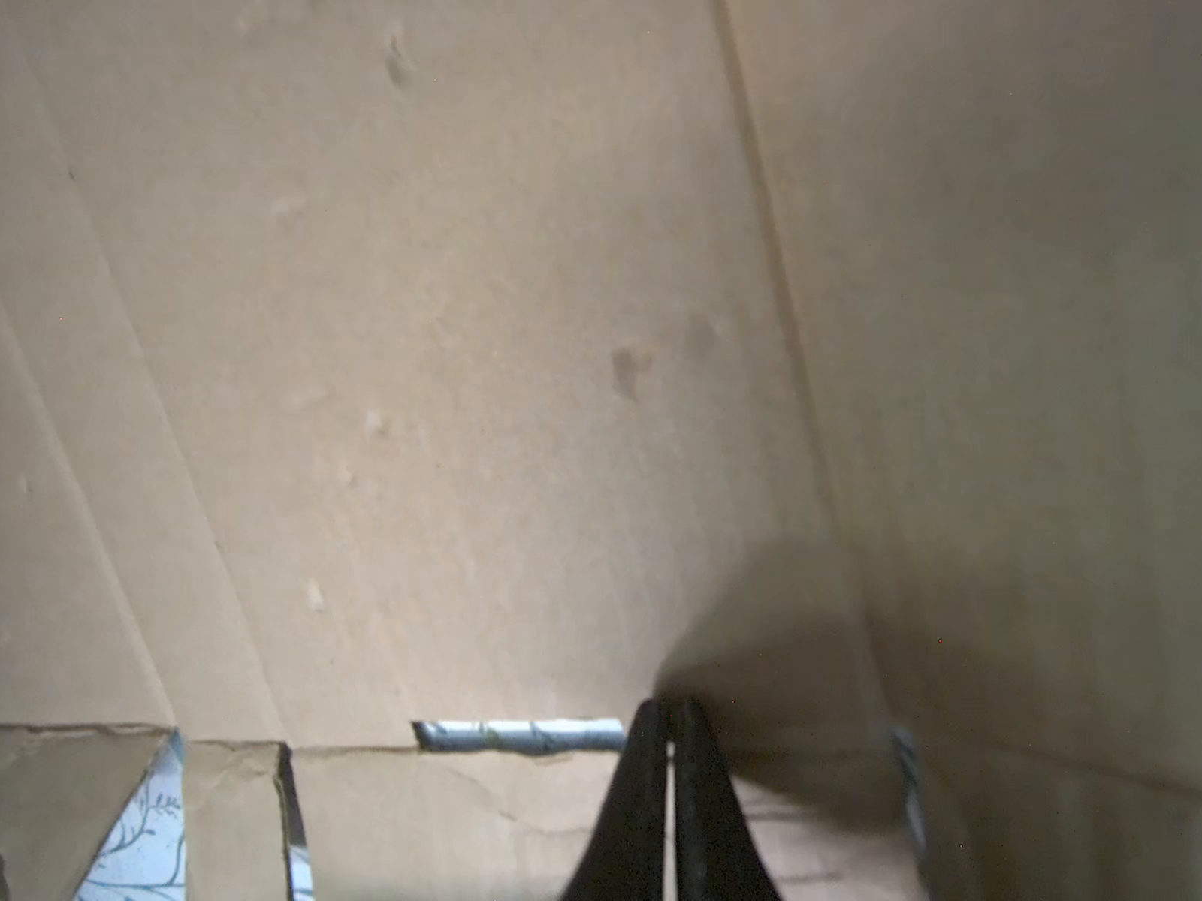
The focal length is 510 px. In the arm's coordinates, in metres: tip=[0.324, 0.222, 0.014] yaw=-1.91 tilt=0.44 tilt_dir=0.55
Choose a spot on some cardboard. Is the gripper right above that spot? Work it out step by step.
Cardboard: at (548, 358)
Where the gripper would land: (670, 714)
Gap right in the image ≈ -0.023 m
Gap up in the image ≈ 0.064 m
Image right, in the arm's axes = (cos(yaw), sin(yaw)) = (cos(-1.91), sin(-1.91)) = (-0.333, -0.943)
Image up, in the arm's axes = (-sin(yaw), cos(yaw)) = (0.943, -0.333)
Move = gap right * image right + gap up * image up = -0.023 * (-0.333, -0.943) + 0.064 * (0.943, -0.333) = (0.068, 0.000) m
New position = tip + move = (0.324, 0.222) + (0.068, 0.000) = (0.392, 0.222) m
Distance to move = sqrt(0.068^2 + 0.000^2) = 0.068 m
Lined up (within 0.02 m)? 0.068 >= 0.02, so no
